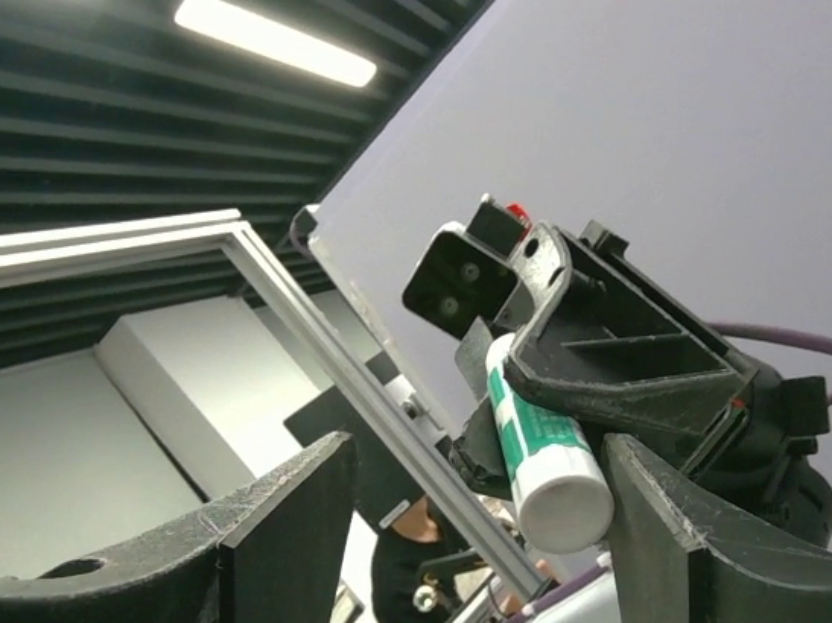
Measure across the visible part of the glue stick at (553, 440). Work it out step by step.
Physical size ≈ 1.8 cm
Opposite edges: (503, 452), (582, 434)
Size in the image = √((582 − 503)² + (452 − 434)²) = 81 px
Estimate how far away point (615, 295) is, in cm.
22.6
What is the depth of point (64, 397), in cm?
313.1
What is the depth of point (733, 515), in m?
0.09
